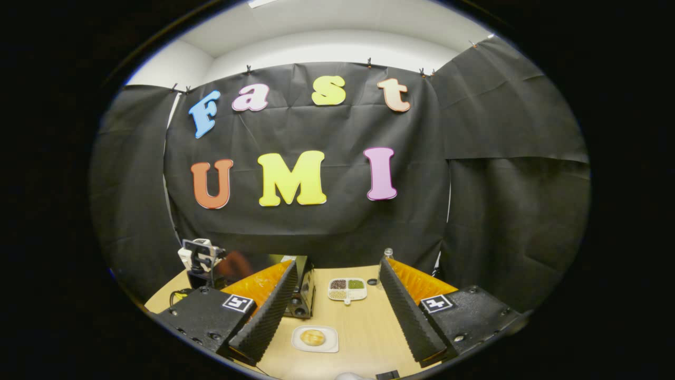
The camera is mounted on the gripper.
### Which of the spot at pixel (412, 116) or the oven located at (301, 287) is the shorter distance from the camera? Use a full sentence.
Of the spot at pixel (412, 116) and the oven located at (301, 287), nearest the camera position is the oven located at (301, 287).

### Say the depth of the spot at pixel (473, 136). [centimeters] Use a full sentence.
From the lens, the spot at pixel (473, 136) is about 61.2 cm away.

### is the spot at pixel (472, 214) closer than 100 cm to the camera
Yes

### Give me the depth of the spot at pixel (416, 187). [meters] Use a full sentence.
Seen from the camera, the spot at pixel (416, 187) lies at a depth of 0.885 m.

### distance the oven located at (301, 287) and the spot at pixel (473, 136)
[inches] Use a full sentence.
From the oven located at (301, 287) to the spot at pixel (473, 136) it is 41.4 in.

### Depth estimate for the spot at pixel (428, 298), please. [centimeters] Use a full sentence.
The z-distance from the camera to the spot at pixel (428, 298) is 6.8 cm.

